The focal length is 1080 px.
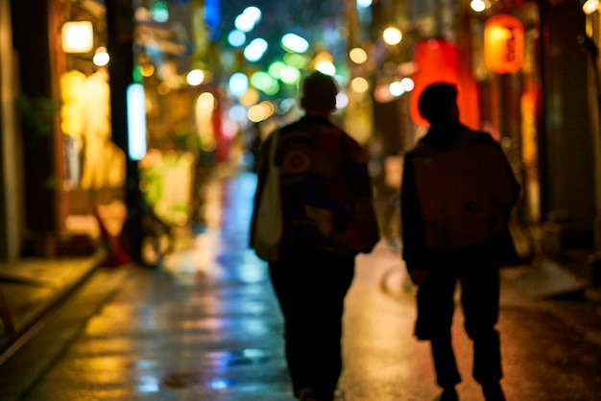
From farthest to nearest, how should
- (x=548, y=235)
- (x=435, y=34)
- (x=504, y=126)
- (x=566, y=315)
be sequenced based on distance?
(x=435, y=34) > (x=504, y=126) > (x=548, y=235) > (x=566, y=315)

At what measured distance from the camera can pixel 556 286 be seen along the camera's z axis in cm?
1195

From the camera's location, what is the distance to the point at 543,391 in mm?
7242

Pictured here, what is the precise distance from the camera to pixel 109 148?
2491 centimetres

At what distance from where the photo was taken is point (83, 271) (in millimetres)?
14680

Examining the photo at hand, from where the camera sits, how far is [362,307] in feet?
37.3

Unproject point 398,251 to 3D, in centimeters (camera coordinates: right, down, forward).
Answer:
(159, 83, 1734)

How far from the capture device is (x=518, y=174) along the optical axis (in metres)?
14.7

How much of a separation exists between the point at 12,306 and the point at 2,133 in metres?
4.67

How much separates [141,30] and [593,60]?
514 inches

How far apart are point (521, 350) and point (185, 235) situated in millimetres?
13044

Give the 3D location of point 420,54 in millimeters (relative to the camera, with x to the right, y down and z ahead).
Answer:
(2109, -2583, 18984)

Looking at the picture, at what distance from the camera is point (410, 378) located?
776cm

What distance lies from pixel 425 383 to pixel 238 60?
46205mm

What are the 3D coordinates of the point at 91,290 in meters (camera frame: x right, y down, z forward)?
(-2.64, 1.14, 13.61)

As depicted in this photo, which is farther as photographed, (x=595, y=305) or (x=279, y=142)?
(x=595, y=305)

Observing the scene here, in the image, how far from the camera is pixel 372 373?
793 cm

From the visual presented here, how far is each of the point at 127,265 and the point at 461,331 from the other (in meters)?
7.47

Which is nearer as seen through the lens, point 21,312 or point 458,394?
point 458,394

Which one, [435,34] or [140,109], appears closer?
[140,109]

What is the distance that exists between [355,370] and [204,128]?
137 feet

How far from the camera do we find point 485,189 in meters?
6.22

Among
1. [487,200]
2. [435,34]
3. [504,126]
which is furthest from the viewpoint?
[435,34]
